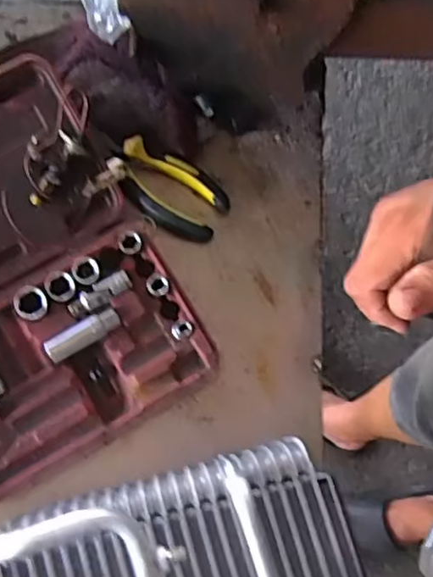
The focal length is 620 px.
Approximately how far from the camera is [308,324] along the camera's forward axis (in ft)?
1.828

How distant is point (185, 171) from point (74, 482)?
0.288 metres

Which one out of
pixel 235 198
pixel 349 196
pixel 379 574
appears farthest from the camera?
pixel 349 196

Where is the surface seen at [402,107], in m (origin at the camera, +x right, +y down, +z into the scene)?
(0.412, -0.400, 1.476)

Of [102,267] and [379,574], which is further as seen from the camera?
[379,574]

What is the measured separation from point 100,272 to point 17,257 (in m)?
0.074

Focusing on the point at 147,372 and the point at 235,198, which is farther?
the point at 235,198

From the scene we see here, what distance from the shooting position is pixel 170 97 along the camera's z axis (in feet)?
1.889

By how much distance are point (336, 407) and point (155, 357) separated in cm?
75.6

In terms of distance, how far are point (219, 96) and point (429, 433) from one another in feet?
1.922

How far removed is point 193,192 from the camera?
578 mm

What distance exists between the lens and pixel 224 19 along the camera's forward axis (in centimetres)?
48.6

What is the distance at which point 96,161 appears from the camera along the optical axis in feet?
1.749

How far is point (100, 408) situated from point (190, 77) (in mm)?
304

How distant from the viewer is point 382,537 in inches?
46.31

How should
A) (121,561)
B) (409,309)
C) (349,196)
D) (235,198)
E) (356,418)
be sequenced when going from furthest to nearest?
(349,196) > (356,418) > (235,198) > (121,561) > (409,309)

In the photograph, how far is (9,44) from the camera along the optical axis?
597mm

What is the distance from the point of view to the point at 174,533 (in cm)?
42.3

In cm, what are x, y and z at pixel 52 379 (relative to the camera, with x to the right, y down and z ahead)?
(-13.7, 7.6, 50.6)

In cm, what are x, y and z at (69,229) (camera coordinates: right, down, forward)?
(-12.8, -5.0, 53.8)

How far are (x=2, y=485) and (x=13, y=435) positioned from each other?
4.1 centimetres

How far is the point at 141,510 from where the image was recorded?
43.1cm

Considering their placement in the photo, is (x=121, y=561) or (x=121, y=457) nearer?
(x=121, y=561)
